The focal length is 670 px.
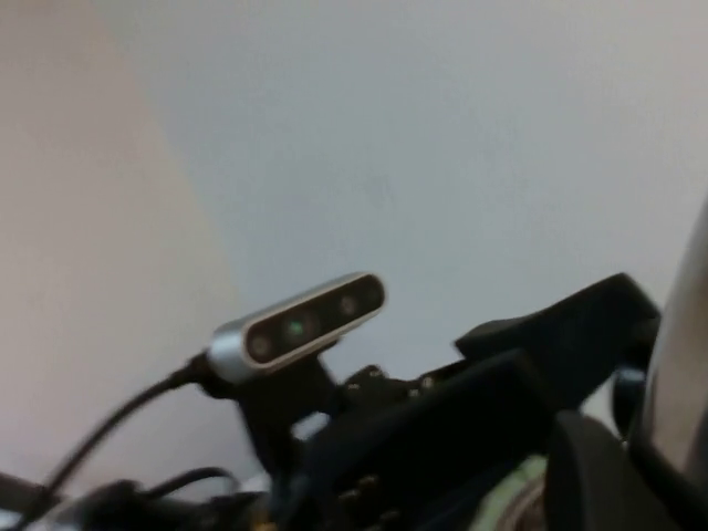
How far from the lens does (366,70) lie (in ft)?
2.329

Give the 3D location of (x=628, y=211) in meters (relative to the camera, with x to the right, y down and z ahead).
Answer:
(0.255, -0.063, 0.624)

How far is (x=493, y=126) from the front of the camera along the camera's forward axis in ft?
2.222

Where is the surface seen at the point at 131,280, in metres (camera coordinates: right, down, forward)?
(-0.259, 0.000, 0.790)

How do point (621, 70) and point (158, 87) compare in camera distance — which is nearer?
point (621, 70)

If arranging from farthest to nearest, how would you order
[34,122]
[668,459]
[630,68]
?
[34,122], [630,68], [668,459]

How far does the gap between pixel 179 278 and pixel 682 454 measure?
2.505 feet

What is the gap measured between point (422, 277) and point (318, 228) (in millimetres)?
137

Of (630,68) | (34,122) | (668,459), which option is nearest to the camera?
(668,459)

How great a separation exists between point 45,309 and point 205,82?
313 millimetres

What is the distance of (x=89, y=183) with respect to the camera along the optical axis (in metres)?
0.750

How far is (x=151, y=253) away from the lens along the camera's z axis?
31.21 inches

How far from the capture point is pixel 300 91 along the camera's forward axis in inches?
29.06

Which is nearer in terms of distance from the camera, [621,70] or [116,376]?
[621,70]

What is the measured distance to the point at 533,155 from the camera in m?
0.663

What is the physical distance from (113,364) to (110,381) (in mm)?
21

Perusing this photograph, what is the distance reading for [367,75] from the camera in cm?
71.2

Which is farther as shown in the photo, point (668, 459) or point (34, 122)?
point (34, 122)

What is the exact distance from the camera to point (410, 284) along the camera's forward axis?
80.1 centimetres

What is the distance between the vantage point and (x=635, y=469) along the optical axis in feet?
0.314

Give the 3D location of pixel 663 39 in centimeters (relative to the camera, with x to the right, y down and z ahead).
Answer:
(25.3, -19.6, 54.9)

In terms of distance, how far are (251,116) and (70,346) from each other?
338 millimetres

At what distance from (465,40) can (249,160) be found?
0.928 ft
